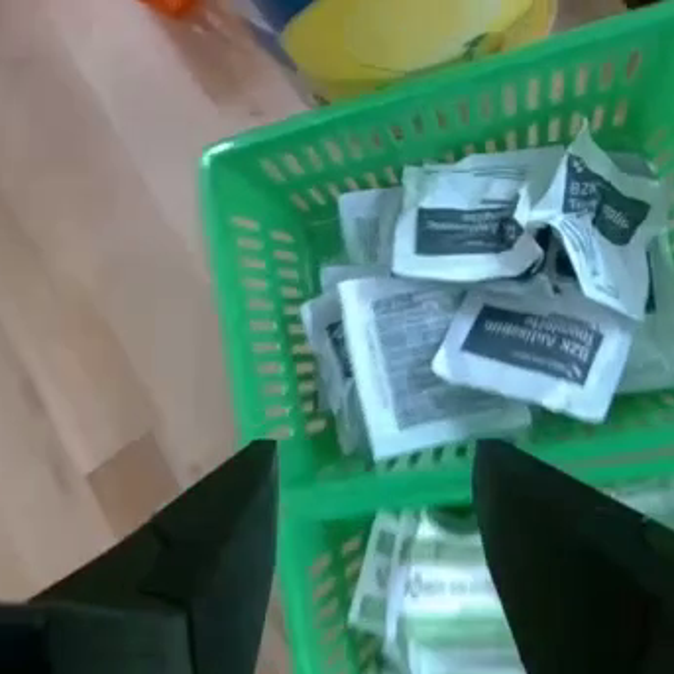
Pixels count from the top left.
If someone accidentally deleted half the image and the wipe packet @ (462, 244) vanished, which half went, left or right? Right.
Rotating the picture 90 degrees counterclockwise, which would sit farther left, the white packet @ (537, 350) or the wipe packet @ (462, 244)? The wipe packet.
